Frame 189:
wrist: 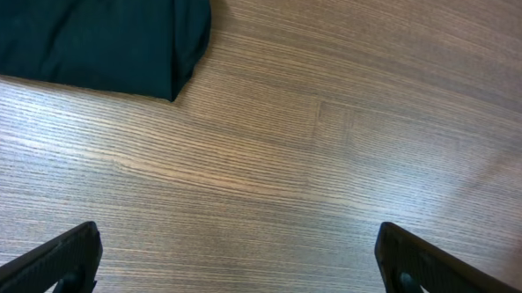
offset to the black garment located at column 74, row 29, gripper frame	Left: 10.9 centimeters; up: 5.3 centimeters; forward: 12.8 centimeters.
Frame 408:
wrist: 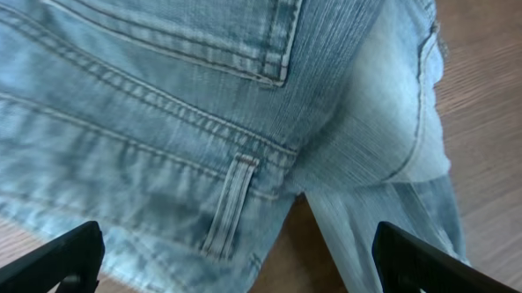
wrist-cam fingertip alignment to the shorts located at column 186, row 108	Left: 3.4 centimeters; up: 0.6 centimeters.
